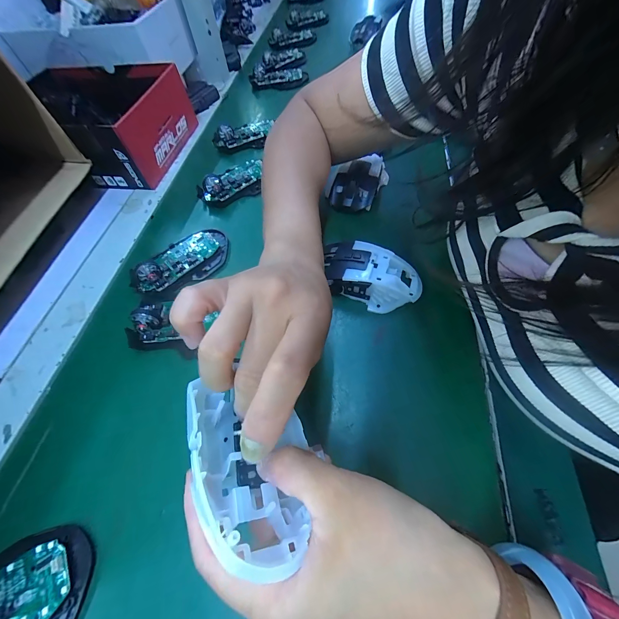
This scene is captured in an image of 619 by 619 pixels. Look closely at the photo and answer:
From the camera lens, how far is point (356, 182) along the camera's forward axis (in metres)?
0.352

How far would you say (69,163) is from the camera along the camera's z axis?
1.251 ft

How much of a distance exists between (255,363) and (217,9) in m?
0.822

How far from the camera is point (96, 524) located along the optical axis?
8.48 inches

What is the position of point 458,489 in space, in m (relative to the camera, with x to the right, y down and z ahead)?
(0.118, 0.143, 0.224)

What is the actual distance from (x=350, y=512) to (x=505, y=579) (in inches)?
2.59

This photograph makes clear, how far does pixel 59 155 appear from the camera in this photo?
37.6 cm

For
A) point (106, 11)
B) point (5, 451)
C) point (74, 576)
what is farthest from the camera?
point (106, 11)

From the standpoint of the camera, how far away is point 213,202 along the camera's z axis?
39.0cm

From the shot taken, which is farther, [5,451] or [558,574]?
[5,451]

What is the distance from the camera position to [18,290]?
1.094ft

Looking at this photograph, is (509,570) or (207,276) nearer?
(509,570)

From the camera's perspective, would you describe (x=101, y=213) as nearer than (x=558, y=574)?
No

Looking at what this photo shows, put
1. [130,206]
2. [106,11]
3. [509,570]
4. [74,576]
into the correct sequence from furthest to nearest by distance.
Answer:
1. [106,11]
2. [130,206]
3. [74,576]
4. [509,570]

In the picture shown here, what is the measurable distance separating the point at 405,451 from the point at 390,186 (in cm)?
32.2

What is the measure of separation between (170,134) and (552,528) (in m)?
0.621

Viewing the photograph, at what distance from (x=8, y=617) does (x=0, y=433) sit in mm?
139

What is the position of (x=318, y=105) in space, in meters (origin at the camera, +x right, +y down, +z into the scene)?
(0.009, -0.207, 0.286)

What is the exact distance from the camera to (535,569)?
136mm

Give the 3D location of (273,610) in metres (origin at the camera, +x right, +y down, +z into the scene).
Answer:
(-0.014, 0.118, 0.111)

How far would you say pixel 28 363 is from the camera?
0.288m

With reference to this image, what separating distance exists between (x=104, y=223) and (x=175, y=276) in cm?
17.5

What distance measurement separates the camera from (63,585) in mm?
191
